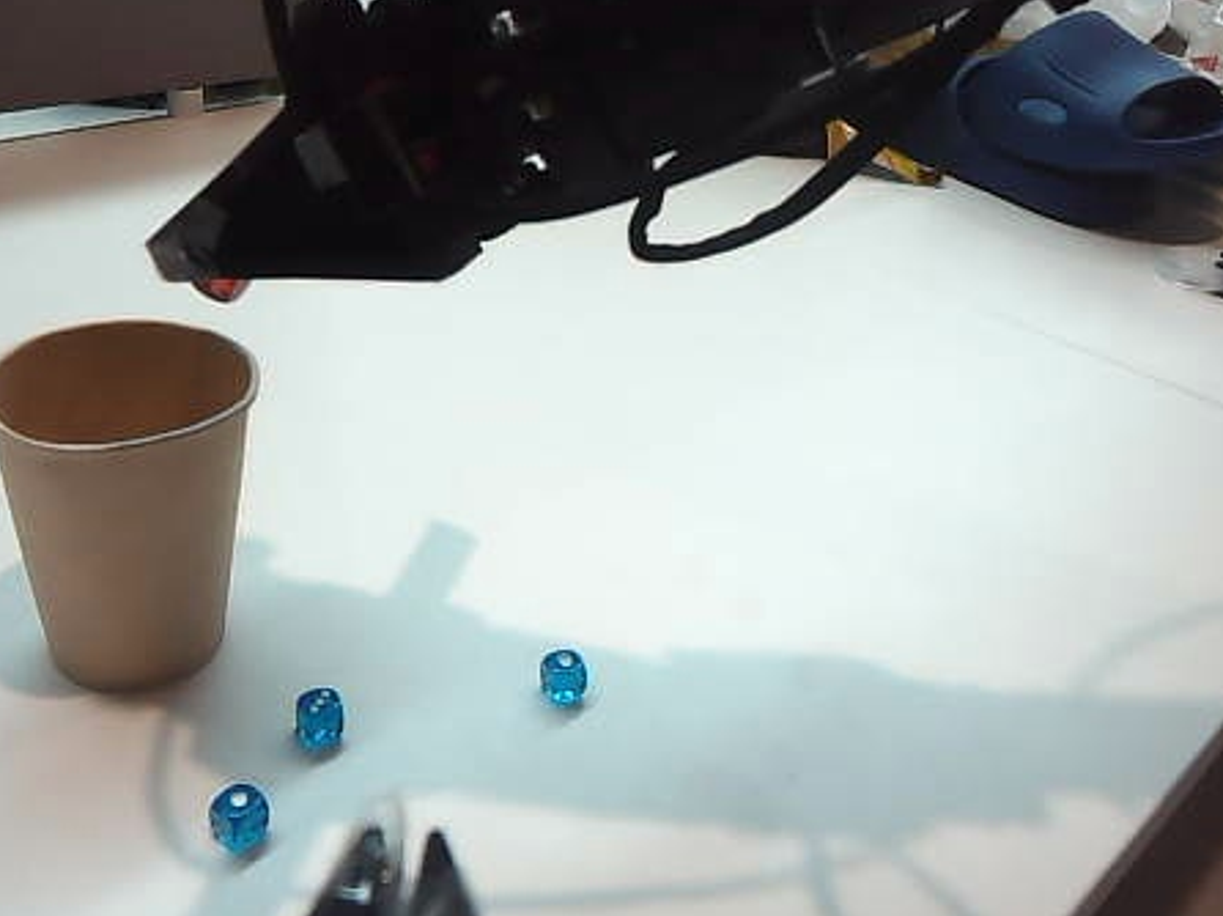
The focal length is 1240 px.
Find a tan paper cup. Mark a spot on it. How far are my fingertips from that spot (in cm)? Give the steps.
Where the fingertips would meet: pixel (397, 880), depth: about 9.5 cm
Tan paper cup: pixel (163, 404), depth: about 39.2 cm
Forward = object depth - fingertip depth = 39.2 - 9.5 = 29.7 cm
Right of the fingertips: about -10.3 cm
Down from the fingertips: about -3.1 cm
Total distance = sqrt(forward^2 + right^2 + down^2) = sqrt(29.7^2 + (-10.3)^2 + (-3.1)^2) = 31.6 cm
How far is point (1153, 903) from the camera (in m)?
1.257
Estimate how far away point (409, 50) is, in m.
0.241
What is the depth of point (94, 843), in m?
0.326
